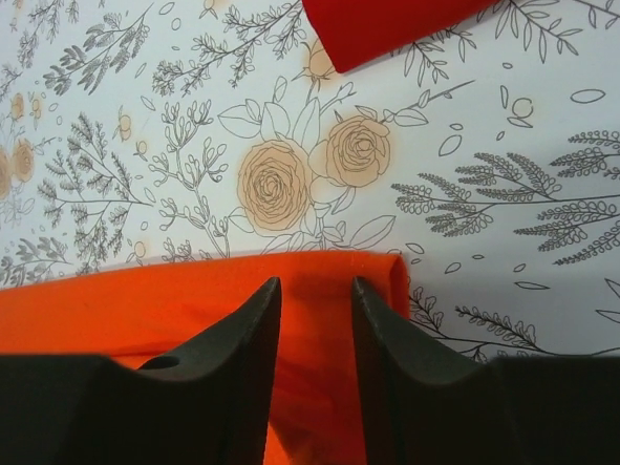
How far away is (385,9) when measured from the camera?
0.126 m

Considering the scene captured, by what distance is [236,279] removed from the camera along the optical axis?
180mm

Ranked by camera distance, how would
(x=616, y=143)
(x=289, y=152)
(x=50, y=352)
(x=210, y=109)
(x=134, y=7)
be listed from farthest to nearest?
(x=50, y=352)
(x=134, y=7)
(x=210, y=109)
(x=289, y=152)
(x=616, y=143)

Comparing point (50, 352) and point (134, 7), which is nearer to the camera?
point (134, 7)

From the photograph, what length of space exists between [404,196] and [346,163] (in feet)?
0.085

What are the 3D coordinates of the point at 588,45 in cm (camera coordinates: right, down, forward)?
(7.7, -5.2, 11.1)

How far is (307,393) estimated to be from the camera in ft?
0.530

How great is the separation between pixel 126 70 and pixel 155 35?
0.028 meters

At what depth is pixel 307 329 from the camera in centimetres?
16.4

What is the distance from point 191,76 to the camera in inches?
7.71

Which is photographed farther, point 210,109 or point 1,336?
point 1,336

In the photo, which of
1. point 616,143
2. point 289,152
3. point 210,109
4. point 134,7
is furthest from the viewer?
point 134,7

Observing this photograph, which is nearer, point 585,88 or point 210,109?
point 585,88

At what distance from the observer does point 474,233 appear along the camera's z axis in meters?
0.131

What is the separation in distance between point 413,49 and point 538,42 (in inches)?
1.50

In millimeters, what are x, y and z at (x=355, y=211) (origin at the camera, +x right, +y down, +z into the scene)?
(17, -8, 153)

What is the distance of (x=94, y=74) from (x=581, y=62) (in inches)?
9.46

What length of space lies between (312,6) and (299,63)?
3.0 cm

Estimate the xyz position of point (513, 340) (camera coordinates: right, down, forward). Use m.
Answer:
(0.063, 0.034, 0.126)

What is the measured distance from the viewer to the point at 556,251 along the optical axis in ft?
0.388

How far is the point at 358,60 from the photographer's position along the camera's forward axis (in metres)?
0.143

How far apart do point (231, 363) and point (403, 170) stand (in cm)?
9.4

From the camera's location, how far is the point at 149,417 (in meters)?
0.043
